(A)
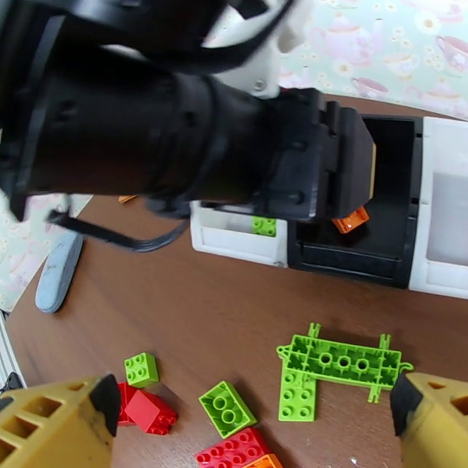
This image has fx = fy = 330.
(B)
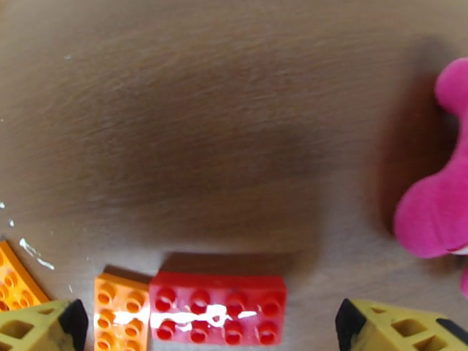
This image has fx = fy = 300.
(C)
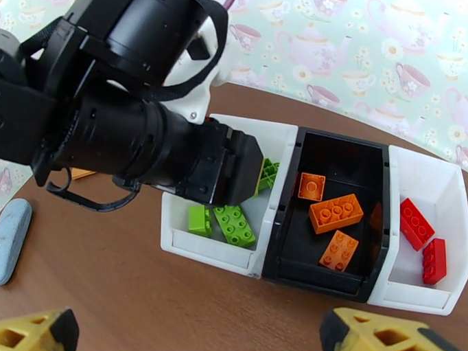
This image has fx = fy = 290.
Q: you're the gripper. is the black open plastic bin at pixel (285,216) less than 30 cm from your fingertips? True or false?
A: true
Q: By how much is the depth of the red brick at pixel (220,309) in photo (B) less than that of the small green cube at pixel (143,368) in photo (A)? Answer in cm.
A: 18.2 cm
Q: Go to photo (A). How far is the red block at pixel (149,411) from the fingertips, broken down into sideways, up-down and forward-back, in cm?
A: left: 11.4 cm, down: 18.9 cm and forward: 10.0 cm
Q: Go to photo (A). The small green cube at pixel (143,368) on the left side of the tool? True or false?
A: true
